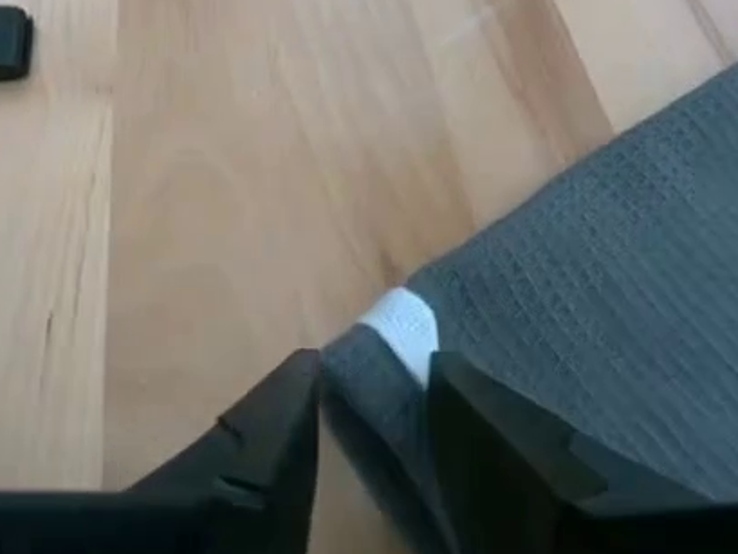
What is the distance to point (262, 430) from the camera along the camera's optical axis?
2.78 inches

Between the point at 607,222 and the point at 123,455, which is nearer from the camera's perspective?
the point at 123,455

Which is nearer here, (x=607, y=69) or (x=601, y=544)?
(x=601, y=544)

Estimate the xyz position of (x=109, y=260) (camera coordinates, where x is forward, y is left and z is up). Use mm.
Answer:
(143, 66, 4)

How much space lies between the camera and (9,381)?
12.8 cm

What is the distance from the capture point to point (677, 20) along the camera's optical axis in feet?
0.63

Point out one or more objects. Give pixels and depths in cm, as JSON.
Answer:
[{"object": "small white tag", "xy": [408, 325], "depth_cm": 12.2}]

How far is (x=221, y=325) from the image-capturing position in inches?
5.42

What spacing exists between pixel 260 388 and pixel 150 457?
0.06m

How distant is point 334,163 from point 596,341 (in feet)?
0.26

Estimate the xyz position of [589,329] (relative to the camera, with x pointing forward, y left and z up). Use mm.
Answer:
(136, -49, -12)

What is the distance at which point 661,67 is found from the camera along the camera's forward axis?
18.2 cm

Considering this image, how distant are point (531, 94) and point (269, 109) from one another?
3.01 inches

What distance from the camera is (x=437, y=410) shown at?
0.10 metres

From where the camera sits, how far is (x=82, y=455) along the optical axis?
0.12 m

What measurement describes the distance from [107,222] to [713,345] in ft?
0.49

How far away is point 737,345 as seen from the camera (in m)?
0.14

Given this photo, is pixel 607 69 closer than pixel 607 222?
No
